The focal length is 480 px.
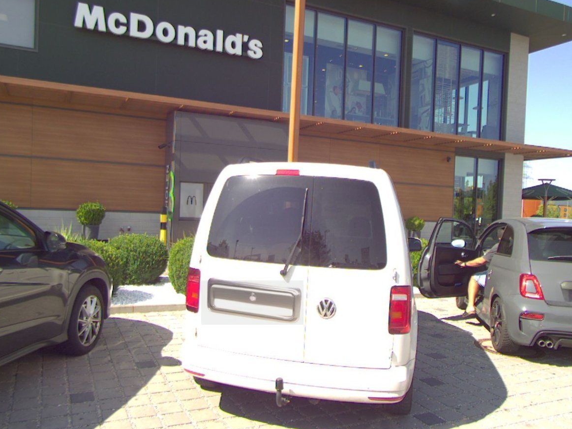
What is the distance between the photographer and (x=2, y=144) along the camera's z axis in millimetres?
12329

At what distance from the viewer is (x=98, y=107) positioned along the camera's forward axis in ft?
43.9

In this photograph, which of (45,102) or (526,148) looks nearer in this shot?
(45,102)

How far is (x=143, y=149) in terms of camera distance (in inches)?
550

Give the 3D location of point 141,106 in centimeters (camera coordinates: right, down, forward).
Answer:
(-418, -299, 1383)

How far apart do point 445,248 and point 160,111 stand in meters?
9.95

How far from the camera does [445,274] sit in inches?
274

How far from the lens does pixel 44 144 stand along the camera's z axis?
12.8 meters

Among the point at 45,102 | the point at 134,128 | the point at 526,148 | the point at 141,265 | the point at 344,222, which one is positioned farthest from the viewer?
the point at 526,148

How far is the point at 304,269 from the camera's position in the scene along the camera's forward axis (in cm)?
316

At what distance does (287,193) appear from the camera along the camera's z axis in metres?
3.24

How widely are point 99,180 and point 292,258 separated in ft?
38.2

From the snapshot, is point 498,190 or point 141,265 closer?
point 141,265

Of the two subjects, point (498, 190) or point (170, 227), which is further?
point (498, 190)

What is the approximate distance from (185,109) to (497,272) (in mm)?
10009

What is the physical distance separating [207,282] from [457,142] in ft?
58.5

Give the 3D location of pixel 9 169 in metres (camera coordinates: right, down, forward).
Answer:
(-7.26, -1.11, 12.44)

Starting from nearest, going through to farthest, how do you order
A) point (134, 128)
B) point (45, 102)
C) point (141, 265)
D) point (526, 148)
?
point (141, 265) < point (45, 102) < point (134, 128) < point (526, 148)

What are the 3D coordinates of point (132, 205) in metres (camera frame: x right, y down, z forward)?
(-4.46, -0.25, 13.86)

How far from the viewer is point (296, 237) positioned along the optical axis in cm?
314

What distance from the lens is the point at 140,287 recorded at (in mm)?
7566

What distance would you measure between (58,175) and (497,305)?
11.6m

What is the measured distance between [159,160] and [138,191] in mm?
1058
